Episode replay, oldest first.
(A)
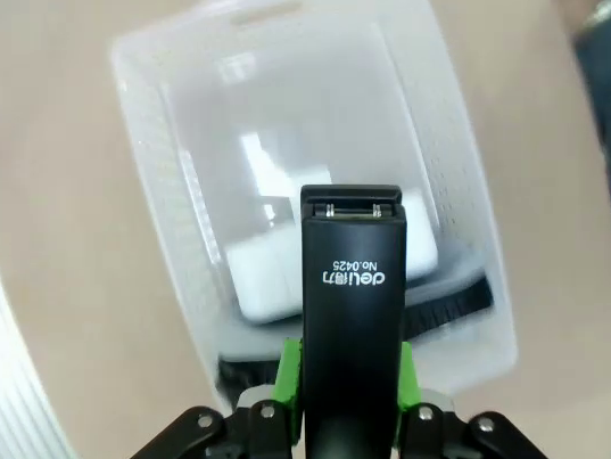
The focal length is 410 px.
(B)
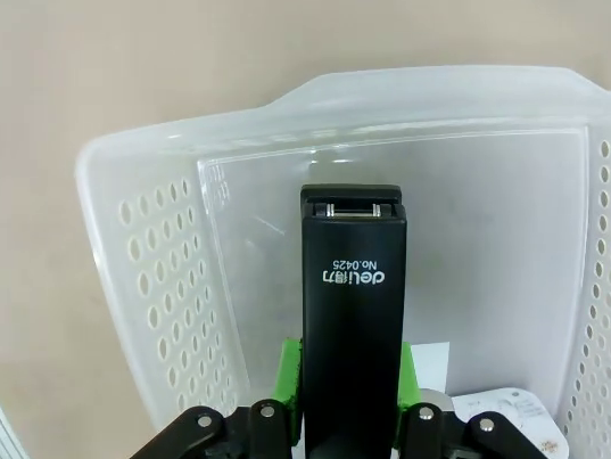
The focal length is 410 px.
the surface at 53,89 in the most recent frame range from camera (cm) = 17.8
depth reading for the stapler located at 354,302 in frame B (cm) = 11.8
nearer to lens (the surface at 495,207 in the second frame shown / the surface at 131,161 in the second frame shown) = surface at 131,161 in the second frame shown
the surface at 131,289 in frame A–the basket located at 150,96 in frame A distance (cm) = 15.7
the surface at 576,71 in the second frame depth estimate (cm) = 16.4
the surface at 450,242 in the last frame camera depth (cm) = 18.8
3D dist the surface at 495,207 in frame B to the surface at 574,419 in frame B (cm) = 13.7
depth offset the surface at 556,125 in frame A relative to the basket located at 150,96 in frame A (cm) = 4.4
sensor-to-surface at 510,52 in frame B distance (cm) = 16.5
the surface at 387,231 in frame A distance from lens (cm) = 11.5
